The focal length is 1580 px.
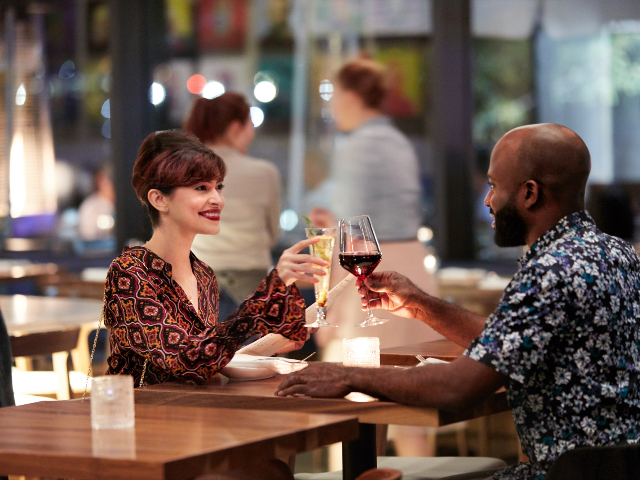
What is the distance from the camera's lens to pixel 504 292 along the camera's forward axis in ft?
9.78

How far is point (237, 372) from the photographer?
12.2 ft

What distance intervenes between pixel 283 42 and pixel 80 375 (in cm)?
551

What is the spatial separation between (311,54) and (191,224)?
7903 mm

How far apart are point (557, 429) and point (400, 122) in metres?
8.31

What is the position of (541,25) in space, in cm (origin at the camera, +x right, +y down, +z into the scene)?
(151, -146, 1074)

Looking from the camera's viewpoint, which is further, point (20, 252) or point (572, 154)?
point (20, 252)

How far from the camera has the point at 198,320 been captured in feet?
12.6

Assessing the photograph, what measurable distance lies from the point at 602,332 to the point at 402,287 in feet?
3.57

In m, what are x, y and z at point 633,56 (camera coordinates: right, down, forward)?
(2.07, -1.21, 10.37)

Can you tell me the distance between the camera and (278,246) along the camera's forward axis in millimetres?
11677

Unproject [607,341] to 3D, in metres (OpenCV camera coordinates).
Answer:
(0.55, 0.19, 3.00)

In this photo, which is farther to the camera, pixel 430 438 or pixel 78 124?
pixel 78 124

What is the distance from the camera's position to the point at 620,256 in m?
3.11

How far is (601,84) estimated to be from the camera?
34.4 feet

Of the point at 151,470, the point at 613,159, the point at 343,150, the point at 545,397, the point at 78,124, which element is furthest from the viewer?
the point at 78,124

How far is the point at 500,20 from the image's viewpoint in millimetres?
10770

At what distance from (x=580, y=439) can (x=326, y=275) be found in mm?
747

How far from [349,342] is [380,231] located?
338cm

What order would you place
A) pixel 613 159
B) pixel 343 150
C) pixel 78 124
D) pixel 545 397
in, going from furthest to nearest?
pixel 78 124
pixel 613 159
pixel 343 150
pixel 545 397

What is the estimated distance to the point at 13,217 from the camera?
43.8ft

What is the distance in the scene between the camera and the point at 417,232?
7.33 meters

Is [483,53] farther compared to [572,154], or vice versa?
[483,53]
